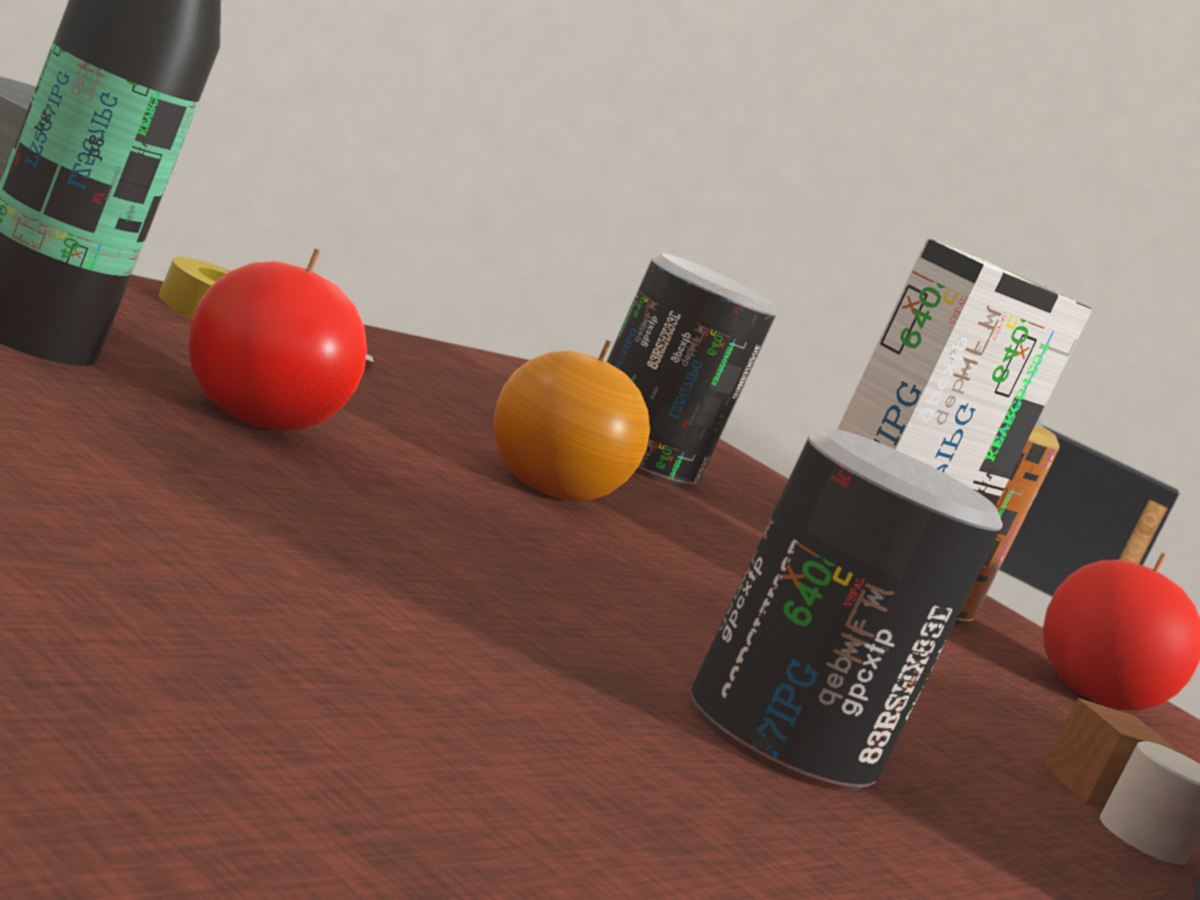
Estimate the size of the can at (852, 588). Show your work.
Actual size ~ 12.1 cm
Endpoints: (766, 764), (916, 459)
Apparent size = sqrt((916 - 766)**2 + (764 - 459)**2) = 340 px
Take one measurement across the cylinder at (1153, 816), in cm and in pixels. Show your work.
Actual size ~ 4.3 cm
Endpoints: (1137, 850), (1184, 756)
Apparent size = sqrt((1184 - 1137)**2 + (850 - 756)**2) = 105 px
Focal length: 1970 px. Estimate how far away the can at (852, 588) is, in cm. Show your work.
Depth = focal length * actual size / apparent size = 1970 * 12.1 / 340 = 70.1 cm
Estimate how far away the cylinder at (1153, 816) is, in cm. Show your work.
Depth = focal length * actual size / apparent size = 1970 * 4.3 / 105 = 80.7 cm
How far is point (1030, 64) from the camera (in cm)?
393.7
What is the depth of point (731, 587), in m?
0.90
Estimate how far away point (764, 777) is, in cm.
66.6
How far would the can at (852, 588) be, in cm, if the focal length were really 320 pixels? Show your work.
Depth = focal length * actual size / apparent size = 320 * 12.1 / 340 = 11.4 cm
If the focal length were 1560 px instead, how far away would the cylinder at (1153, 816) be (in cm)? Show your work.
Depth = focal length * actual size / apparent size = 1560 * 4.3 / 105 = 63.9 cm
